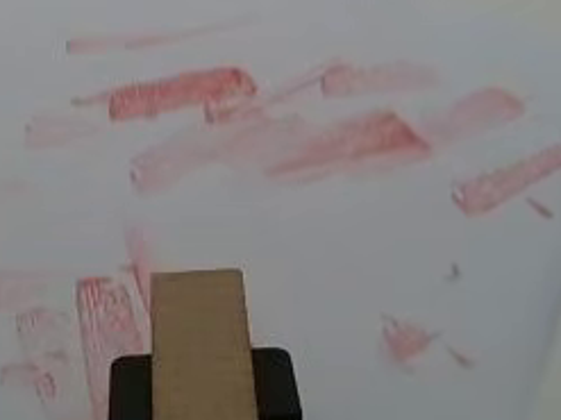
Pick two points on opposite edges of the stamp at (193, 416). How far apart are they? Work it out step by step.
Physical size ≈ 1.8 cm
Opposite edges: (153, 419), (258, 413)
Apparent size = sqrt((258 - 153)^2 + (419 - 413)^2) = 105 px
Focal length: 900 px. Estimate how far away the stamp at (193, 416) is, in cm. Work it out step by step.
Depth = focal length * physical size / apparent size = 900 * 1.8 / 105 = 15.4 cm
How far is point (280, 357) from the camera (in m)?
0.165
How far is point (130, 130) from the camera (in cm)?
24.6
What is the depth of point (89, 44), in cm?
26.6
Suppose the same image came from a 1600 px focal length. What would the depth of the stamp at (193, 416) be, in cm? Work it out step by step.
Depth = focal length * physical size / apparent size = 1600 * 1.8 / 105 = 27.4 cm
